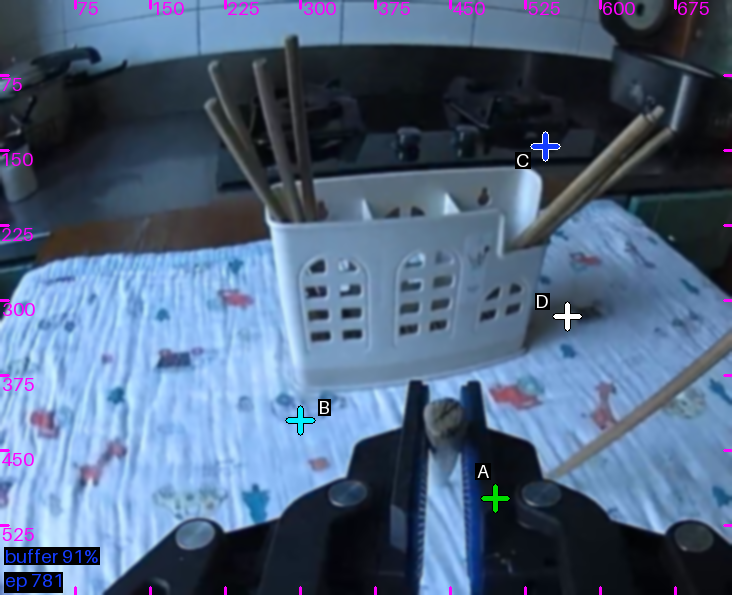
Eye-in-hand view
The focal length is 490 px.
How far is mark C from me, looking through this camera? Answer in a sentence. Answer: The distance from the camera to mark C is 862 millimetres.
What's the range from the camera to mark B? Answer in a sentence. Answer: The range from the camera to mark B is 352 millimetres.
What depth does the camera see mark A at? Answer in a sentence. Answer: Mark A has a depth from the camera of 81 millimetres.
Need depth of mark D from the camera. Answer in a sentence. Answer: Relative to the camera, mark D sits at a depth of 441 millimetres.
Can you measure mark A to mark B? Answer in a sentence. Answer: Mark A and mark B sit about 286 millimetres from each other.
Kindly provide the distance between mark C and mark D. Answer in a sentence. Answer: From mark C to mark D it is 541 millimetres.
